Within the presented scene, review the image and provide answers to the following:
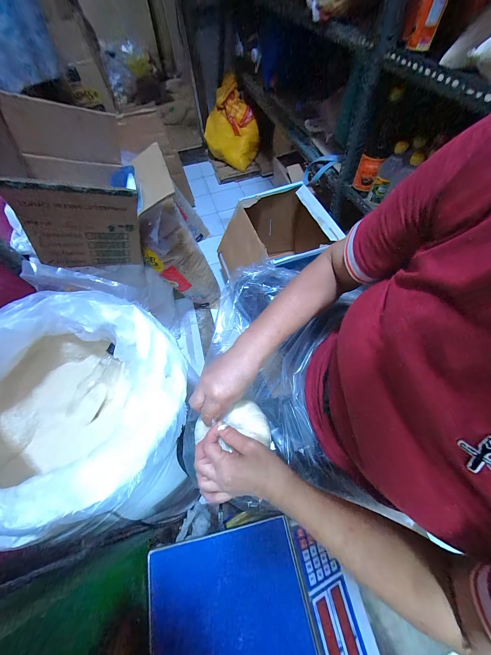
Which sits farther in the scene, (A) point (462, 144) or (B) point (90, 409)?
(B) point (90, 409)

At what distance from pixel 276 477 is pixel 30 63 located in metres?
1.22

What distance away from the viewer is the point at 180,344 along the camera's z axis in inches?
39.65

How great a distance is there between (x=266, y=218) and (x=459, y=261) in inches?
36.07

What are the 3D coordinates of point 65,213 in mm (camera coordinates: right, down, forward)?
(-386, -245, 511)

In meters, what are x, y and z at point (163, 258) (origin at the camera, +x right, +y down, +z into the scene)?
(-0.254, -0.215, 0.741)

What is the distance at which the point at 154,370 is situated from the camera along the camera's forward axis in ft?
1.41

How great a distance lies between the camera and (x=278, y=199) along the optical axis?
939mm

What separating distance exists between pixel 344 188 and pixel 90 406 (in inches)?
38.42

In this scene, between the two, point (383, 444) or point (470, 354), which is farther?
point (383, 444)

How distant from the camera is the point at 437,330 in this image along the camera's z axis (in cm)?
19.7

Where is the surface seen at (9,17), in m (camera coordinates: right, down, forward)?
(-0.575, -0.756, 0.581)

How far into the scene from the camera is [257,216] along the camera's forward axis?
96.7 cm

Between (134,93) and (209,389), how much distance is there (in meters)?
2.12

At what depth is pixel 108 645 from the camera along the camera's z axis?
0.32 meters

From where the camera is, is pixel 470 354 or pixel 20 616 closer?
pixel 470 354

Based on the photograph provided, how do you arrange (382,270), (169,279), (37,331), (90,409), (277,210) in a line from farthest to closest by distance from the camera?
1. (277,210)
2. (169,279)
3. (90,409)
4. (37,331)
5. (382,270)

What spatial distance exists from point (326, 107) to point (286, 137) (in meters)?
0.23

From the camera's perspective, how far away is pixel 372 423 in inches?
9.84

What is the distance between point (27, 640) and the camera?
29.3cm

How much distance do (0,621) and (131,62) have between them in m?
2.95

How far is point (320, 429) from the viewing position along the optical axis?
387 mm

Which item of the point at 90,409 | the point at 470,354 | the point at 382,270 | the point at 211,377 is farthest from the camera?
the point at 90,409
